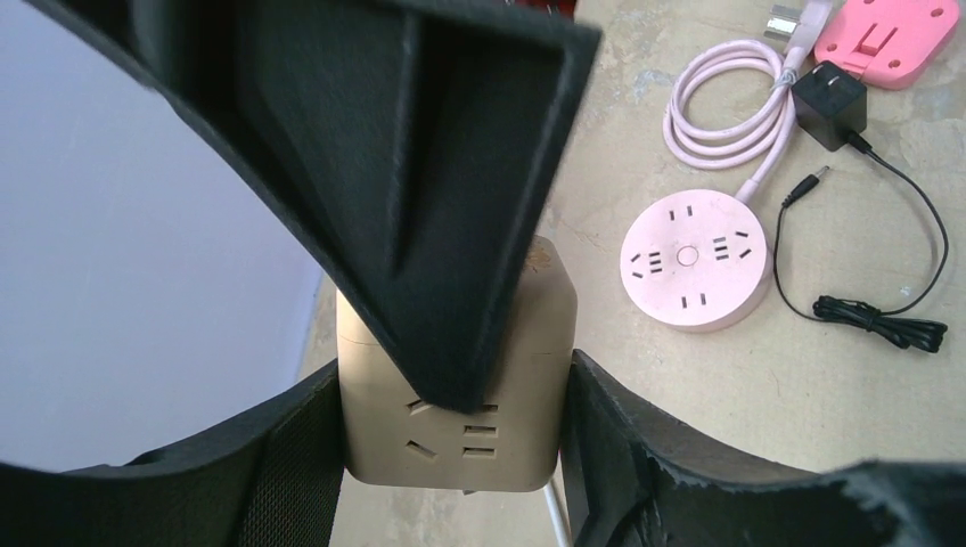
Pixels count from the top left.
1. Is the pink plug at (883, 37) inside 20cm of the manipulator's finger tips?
no
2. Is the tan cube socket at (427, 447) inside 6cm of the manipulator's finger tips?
yes
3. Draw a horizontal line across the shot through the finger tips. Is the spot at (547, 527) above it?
no
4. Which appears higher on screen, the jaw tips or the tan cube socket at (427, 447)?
the jaw tips
